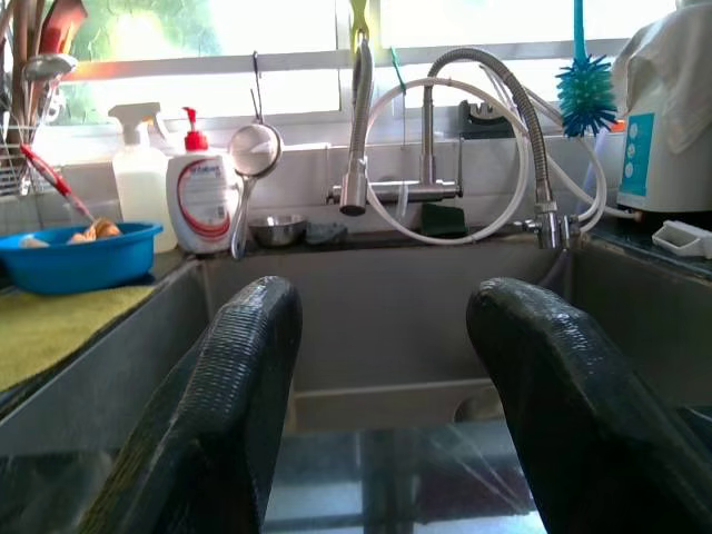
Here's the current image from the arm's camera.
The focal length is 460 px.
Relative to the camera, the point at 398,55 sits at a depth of 61.0 cm.
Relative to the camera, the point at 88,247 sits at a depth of 42.6 cm.
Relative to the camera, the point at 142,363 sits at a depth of 41.3 cm.
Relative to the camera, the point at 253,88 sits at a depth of 62.3 cm.
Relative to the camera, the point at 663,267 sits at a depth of 45.0 cm.
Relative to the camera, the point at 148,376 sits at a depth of 42.1 cm.
